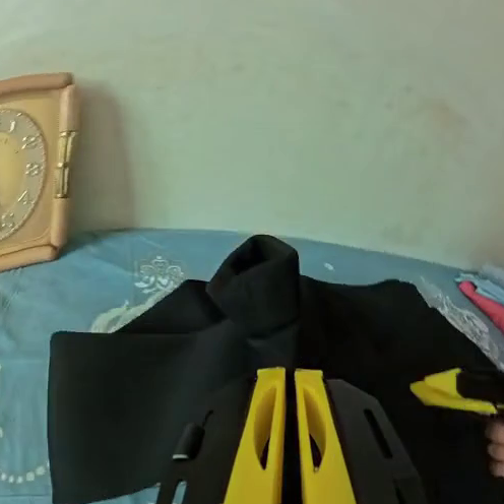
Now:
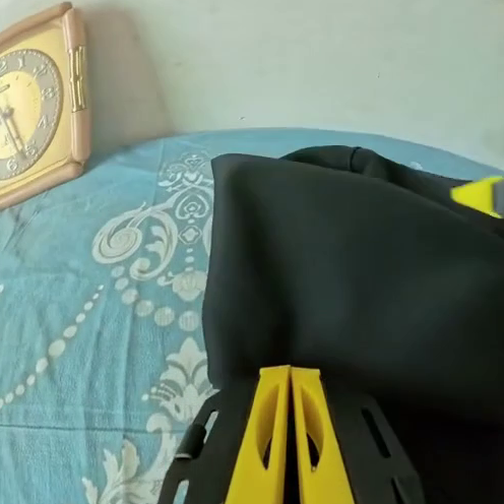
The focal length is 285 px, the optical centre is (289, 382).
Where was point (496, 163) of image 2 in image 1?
[391, 249]
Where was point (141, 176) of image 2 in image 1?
[117, 273]
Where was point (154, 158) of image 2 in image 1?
[125, 254]
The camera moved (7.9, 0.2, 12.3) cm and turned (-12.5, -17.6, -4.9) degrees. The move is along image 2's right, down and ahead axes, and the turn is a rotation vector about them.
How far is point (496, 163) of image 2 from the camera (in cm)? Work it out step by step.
Match in image 1: (391, 249)
Lens distortion: too large to triangulate
Depth ≈ 51.2 cm
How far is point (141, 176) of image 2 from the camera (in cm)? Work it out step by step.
Match in image 1: (117, 273)
Lens distortion: too large to triangulate
Depth ≈ 34.7 cm
